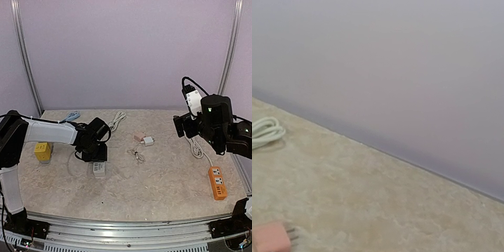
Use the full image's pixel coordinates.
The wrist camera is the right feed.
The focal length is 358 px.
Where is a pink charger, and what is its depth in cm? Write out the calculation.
Pixel: (267, 240)
Edges: (252, 247), (287, 235)
Size in pixels = √((287 - 252)² + (247 - 235)²) = 37 px
Actual size ≈ 4.5 cm
Distance = focal length × actual size / size in pixels = 358 × 4.5 / 37 = 43.5 cm
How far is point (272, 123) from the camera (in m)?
0.584
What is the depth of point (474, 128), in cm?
59.8
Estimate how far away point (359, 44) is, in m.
0.550
